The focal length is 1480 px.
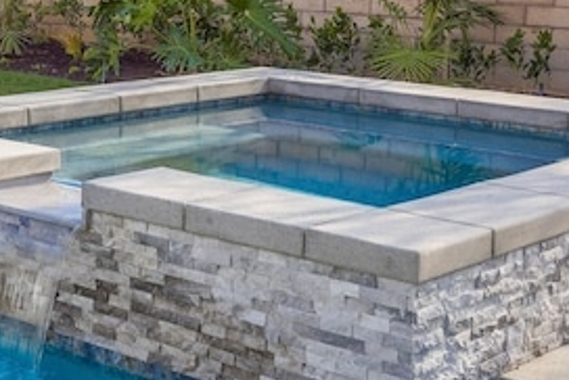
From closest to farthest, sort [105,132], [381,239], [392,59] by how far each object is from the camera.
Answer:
[381,239] → [105,132] → [392,59]

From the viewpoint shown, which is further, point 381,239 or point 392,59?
point 392,59

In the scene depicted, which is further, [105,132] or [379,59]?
[379,59]

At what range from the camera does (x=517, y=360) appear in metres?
5.37

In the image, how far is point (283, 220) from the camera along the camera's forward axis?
518 cm

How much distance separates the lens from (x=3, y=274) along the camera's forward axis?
6256 mm

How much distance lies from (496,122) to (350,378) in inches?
145

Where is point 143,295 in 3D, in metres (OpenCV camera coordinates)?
(-0.54, 0.41, 5.68)

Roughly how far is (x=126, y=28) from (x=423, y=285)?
9445 mm

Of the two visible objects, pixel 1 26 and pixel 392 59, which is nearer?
pixel 392 59

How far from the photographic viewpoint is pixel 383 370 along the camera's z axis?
16.2 ft

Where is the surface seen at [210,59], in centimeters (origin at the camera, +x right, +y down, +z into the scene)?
(-64, -112, 1280)

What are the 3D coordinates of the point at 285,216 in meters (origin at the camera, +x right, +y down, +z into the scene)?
(0.00, 0.09, 5.25)

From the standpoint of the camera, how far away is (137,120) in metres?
8.73

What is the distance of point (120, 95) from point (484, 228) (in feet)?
13.2

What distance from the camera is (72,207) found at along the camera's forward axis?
6159 millimetres

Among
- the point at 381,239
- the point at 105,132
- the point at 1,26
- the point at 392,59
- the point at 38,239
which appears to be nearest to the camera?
the point at 381,239

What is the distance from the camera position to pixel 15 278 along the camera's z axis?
6.20 m

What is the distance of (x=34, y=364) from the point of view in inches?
236

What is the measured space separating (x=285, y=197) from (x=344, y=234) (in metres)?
0.66

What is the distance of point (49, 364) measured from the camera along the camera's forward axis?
19.6 ft

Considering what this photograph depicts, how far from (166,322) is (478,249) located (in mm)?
1281

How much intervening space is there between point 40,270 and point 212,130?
9.27ft
